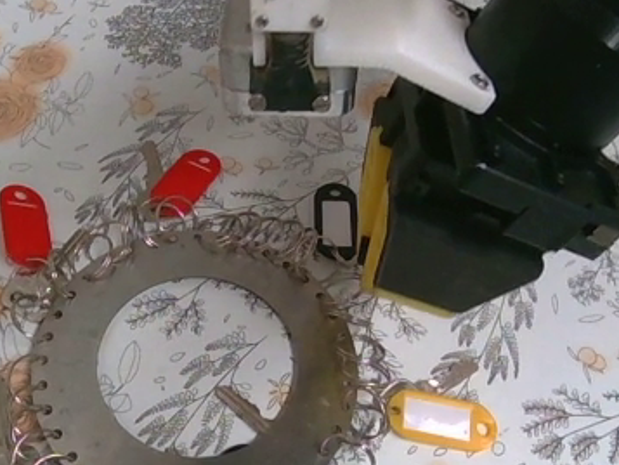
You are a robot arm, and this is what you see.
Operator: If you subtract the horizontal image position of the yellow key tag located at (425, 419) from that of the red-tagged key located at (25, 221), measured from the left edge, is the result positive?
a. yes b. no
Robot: b
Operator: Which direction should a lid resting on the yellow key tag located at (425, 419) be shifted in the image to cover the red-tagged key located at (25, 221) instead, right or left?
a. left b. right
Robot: a
